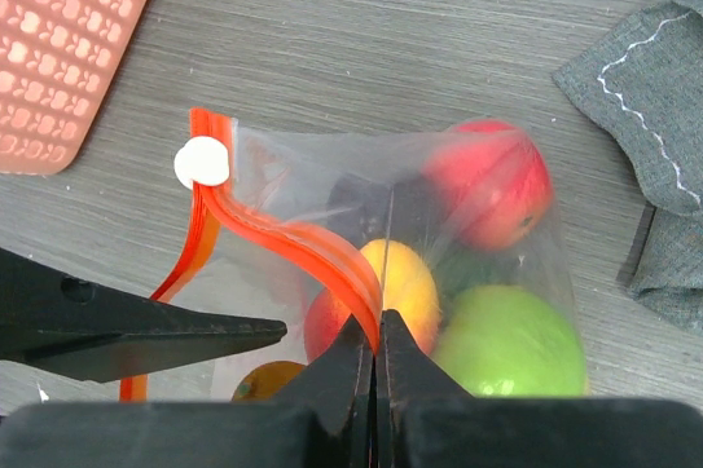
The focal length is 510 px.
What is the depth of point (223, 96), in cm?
41.1
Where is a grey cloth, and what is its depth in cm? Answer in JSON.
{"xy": [693, 83], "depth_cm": 31.8}
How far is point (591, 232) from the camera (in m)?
0.342
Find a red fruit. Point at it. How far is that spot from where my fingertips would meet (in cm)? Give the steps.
Where the fingertips would meet: pixel (375, 317), depth ≈ 14.9 cm
Red fruit: pixel (491, 180), depth ≈ 34.1 cm
Forward = object depth - fingertip depth = 34.1 - 14.9 = 19.2 cm
Right of the fingertips ≈ 7.5 cm
Down from the fingertips ≈ -6.9 cm
Straight-line distance = √(forward² + right² + down²) = √(19.2² + 7.5² + (-6.9)²) = 21.7 cm
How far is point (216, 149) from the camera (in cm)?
15.7
